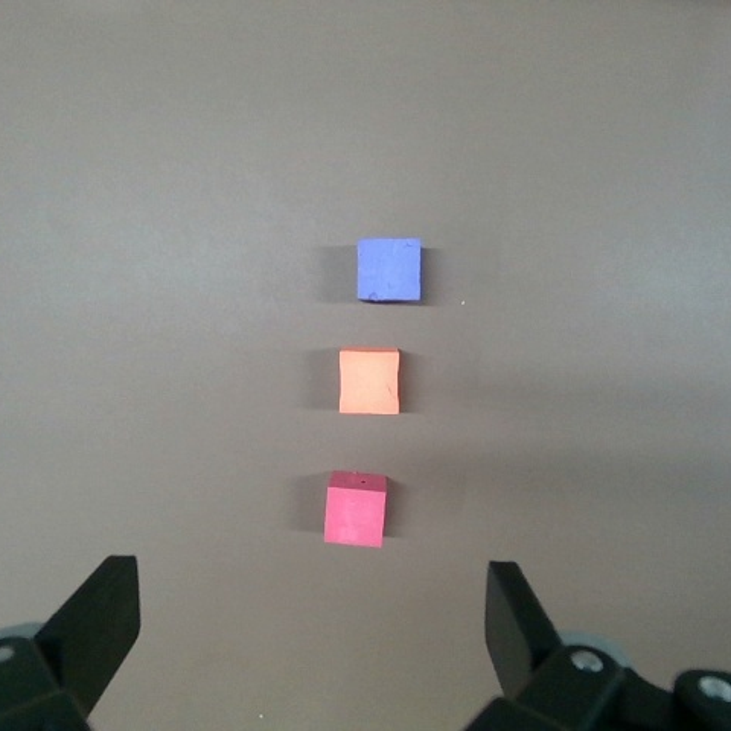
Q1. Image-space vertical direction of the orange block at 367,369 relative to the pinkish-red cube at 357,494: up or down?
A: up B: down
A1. A

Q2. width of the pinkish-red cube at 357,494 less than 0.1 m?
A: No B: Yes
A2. B

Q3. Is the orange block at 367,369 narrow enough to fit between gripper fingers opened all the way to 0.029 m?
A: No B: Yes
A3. A

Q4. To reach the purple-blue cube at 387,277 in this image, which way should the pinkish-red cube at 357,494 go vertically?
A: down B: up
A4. B

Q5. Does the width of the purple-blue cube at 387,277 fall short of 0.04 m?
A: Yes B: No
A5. B

